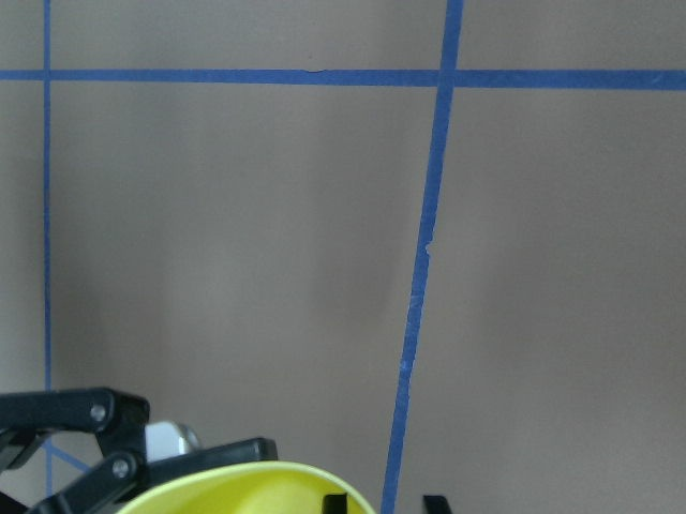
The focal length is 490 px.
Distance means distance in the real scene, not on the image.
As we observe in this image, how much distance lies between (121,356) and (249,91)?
28.0 centimetres

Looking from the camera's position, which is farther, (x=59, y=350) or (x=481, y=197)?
(x=59, y=350)

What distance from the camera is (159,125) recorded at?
0.413m

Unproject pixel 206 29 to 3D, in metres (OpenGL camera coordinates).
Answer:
(-0.105, 0.173, -0.379)

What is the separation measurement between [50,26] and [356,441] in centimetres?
46.7

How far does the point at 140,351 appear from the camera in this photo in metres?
0.457

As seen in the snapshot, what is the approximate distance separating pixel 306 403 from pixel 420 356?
104 millimetres

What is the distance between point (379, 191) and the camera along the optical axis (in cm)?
32.7

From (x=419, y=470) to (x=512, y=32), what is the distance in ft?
0.924

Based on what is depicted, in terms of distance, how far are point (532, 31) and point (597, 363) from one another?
189 millimetres

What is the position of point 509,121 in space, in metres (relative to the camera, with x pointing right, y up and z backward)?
(0.096, 0.077, -0.284)

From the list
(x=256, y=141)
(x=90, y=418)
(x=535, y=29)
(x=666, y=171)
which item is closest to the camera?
(x=90, y=418)

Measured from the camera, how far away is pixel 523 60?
27.7 cm

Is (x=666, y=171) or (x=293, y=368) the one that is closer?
(x=666, y=171)

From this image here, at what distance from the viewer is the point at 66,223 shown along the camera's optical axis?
1.599 feet

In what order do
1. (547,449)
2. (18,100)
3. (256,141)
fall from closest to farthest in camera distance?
1. (547,449)
2. (256,141)
3. (18,100)

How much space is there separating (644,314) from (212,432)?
13.35 inches

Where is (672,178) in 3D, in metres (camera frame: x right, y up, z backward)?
(0.168, 0.039, -0.251)

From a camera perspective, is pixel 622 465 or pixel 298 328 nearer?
pixel 622 465

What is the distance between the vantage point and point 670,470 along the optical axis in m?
0.265

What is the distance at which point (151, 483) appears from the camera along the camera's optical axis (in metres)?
0.161

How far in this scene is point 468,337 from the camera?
31.0cm

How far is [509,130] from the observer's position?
285mm
